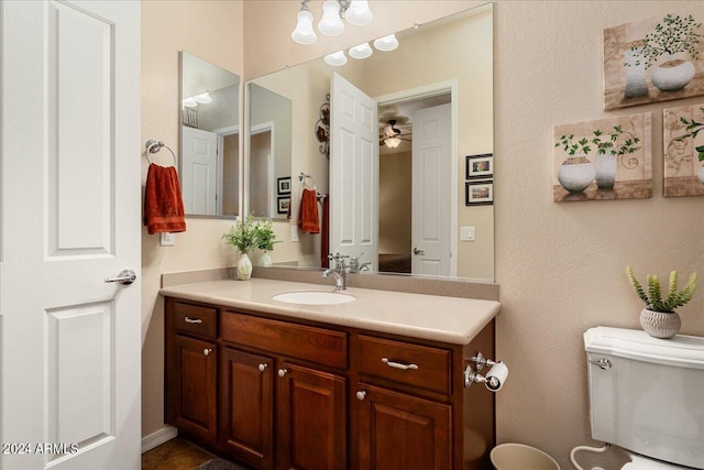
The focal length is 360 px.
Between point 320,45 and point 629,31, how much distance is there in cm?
148

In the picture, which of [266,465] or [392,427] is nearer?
[392,427]

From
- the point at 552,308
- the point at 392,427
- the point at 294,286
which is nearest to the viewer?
the point at 392,427

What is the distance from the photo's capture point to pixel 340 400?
1337 millimetres

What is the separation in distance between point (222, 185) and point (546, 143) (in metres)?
1.78

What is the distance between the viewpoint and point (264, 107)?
2365 mm

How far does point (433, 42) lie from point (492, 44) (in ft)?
0.92

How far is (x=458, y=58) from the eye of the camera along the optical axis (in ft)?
5.51

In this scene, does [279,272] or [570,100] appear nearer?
[570,100]

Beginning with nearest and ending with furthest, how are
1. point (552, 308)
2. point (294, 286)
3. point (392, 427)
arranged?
1. point (392, 427)
2. point (552, 308)
3. point (294, 286)

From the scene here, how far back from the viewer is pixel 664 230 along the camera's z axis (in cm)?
129

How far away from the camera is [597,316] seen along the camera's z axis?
4.57ft

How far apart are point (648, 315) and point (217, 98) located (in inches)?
93.1

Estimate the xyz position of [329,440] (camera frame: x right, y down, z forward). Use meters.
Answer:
(-0.08, 0.77, 1.36)

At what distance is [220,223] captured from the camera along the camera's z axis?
89.4 inches

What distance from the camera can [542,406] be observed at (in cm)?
149

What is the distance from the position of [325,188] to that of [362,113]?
47 centimetres

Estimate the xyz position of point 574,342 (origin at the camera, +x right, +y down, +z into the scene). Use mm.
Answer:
(874, 423, 1428)

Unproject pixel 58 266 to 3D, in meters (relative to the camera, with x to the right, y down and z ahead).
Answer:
(-1.12, 0.12, 1.40)

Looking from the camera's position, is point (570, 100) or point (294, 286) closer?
point (570, 100)

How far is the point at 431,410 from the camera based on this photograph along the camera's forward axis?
116cm

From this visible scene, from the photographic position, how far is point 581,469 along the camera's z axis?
1.36m

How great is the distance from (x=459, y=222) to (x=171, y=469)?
1796 mm
